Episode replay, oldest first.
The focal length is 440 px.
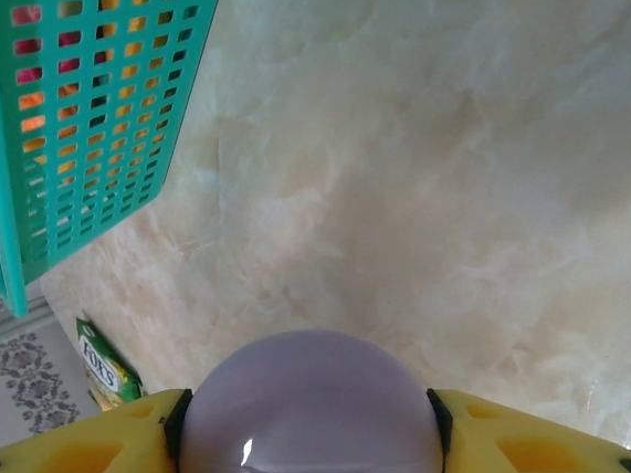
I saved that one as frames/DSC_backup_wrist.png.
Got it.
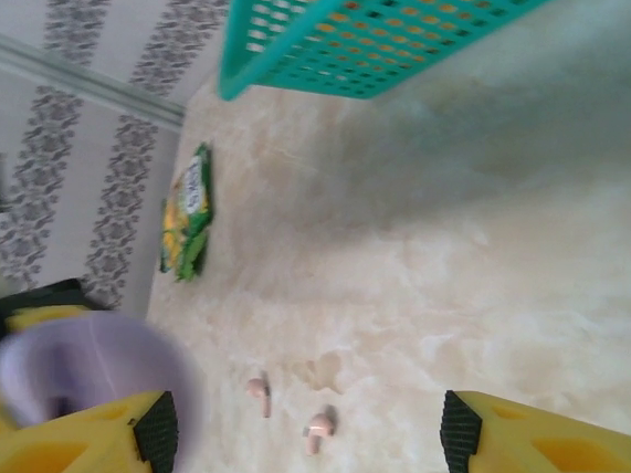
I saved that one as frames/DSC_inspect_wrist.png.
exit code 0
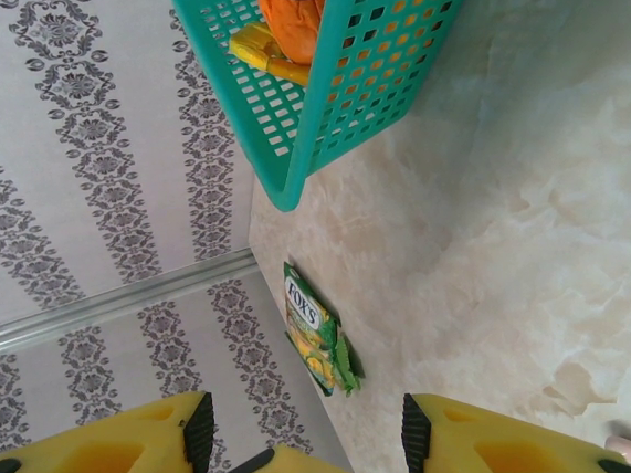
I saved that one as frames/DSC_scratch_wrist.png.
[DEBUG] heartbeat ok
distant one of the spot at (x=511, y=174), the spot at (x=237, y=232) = the spot at (x=237, y=232)
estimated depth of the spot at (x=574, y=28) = 19cm
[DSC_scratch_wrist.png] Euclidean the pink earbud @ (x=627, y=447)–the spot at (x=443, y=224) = 16cm
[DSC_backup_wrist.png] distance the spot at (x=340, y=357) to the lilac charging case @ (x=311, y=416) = 1cm
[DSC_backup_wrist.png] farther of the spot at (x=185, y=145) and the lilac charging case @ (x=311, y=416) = the spot at (x=185, y=145)
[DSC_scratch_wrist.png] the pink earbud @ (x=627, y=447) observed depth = 22cm
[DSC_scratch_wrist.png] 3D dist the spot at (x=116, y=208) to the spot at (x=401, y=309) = 43cm
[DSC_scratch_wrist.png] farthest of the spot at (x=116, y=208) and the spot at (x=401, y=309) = the spot at (x=116, y=208)
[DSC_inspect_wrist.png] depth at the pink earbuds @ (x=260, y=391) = 35cm
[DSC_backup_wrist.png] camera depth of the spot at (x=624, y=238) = 12cm
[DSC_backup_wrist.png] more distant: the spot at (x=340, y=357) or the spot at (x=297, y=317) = the spot at (x=297, y=317)
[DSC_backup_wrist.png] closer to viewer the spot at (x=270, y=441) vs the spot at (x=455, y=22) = the spot at (x=270, y=441)
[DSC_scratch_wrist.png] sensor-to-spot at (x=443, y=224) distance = 31cm
